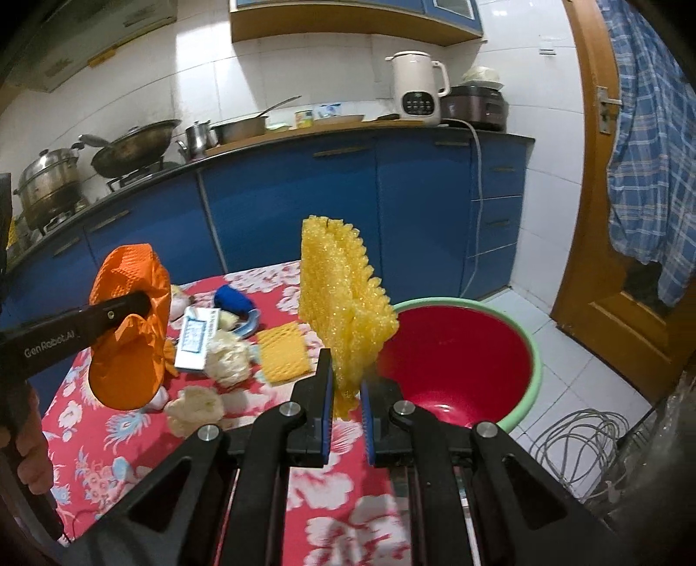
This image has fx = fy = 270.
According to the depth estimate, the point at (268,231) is 0.674 m from the camera.
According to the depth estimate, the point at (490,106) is 0.814 m from the camera.
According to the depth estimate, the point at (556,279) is 0.952 m from the camera.
